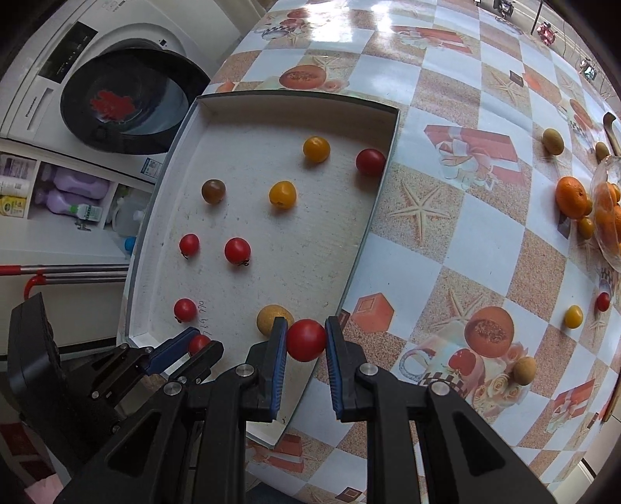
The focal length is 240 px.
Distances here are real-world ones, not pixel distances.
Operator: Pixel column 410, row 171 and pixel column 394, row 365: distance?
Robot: 15.5 centimeters.
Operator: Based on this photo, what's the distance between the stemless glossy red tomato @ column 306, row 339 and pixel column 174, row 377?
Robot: 10.5 centimeters.
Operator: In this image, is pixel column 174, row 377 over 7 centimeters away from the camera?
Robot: Yes.
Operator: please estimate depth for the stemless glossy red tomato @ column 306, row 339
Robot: 10.8 centimeters.
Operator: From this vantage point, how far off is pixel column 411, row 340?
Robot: 16.4 centimeters.
